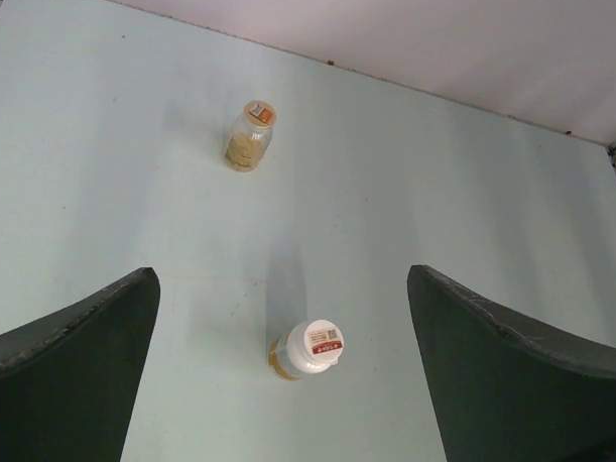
width of the container at x=305, y=351 in scene	47 millimetres
the container at x=305, y=351 distance from viewpoint	393 millimetres
